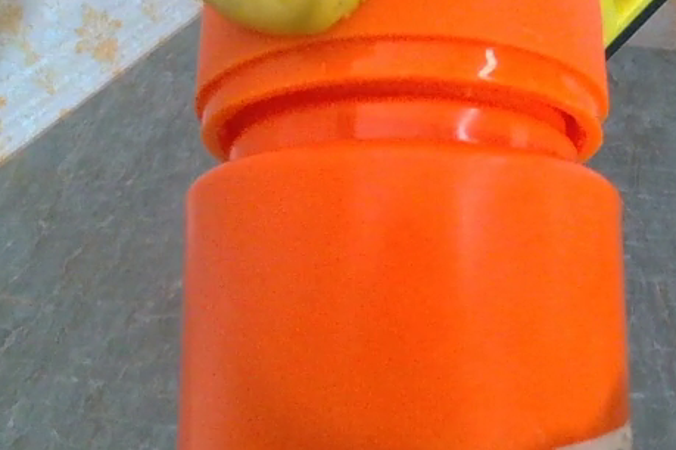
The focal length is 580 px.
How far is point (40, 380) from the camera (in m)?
0.317
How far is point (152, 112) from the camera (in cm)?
50.2
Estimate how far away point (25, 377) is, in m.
0.319
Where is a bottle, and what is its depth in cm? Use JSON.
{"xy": [398, 394], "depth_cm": 4.8}
